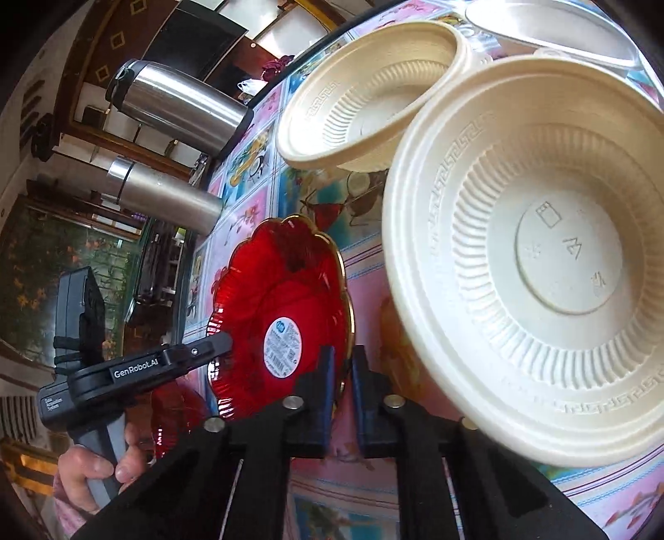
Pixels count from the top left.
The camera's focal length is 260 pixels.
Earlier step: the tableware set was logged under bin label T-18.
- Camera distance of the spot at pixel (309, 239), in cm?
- around 15.3 centimetres
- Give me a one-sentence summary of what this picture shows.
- A black two-jawed gripper is at a red scalloped dish on a patterned tablecloth, next to several pale bowls, with metal containers and another hand-held gripper in the background.
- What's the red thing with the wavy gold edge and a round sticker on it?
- It's a red scalloped dish.
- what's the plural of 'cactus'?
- Cacti or cactuses
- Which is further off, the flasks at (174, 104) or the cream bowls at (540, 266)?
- the flasks
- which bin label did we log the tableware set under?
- It was logged under bin label T-18.
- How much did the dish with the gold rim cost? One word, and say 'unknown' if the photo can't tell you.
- Unknown
